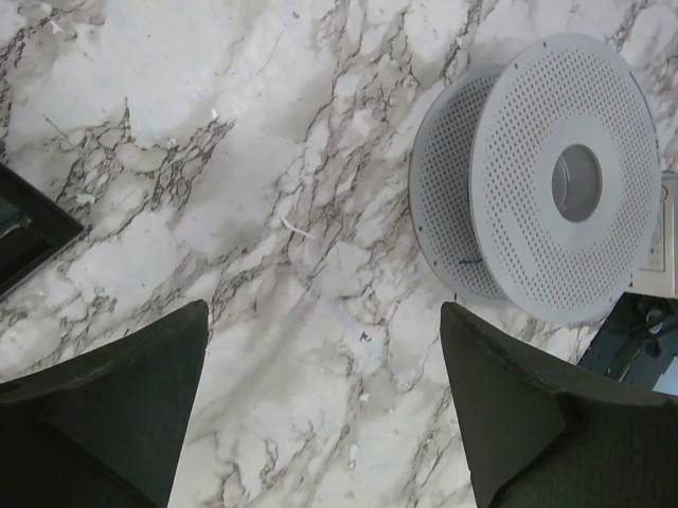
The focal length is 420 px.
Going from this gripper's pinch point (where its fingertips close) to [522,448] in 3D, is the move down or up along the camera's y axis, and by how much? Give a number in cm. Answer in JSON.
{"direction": "down", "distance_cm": 1.9}

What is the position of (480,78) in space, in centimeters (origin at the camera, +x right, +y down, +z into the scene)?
(10.9, -14.3, 32.6)

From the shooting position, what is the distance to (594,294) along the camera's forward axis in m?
0.305

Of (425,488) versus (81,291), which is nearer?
(81,291)

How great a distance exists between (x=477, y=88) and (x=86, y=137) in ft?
0.895

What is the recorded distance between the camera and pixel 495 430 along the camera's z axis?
0.096 meters

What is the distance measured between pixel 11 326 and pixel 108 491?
17.8 centimetres

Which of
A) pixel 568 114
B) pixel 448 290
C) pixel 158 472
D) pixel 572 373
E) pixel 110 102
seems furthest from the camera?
pixel 448 290

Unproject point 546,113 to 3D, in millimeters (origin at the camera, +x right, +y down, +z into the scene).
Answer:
(133, -95, 269)

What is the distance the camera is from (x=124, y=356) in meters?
0.093

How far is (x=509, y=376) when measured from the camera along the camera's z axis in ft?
0.289

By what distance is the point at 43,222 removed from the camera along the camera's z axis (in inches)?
7.07

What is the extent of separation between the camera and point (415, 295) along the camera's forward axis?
319mm

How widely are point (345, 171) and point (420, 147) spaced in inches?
2.46

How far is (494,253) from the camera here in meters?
0.259

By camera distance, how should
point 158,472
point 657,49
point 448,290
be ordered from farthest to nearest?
point 657,49 → point 448,290 → point 158,472

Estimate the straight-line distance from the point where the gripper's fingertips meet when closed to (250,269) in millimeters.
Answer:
126

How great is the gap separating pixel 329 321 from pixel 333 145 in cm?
12.0

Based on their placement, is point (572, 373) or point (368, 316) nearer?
point (572, 373)

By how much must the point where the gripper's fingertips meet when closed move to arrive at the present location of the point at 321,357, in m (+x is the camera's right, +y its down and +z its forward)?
(-0.008, 0.050, 0.141)

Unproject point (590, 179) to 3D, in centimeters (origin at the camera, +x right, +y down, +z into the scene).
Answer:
(18.6, -6.0, 30.9)

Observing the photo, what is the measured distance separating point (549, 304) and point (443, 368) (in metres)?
0.099

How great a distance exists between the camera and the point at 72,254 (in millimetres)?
221

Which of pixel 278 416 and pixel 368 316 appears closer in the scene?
pixel 278 416

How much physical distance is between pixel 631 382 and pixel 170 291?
1.576ft

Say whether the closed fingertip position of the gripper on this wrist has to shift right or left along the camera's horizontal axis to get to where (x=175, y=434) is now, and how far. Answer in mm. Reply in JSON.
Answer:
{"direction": "left", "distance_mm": 41}

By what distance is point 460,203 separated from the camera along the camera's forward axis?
0.326 m
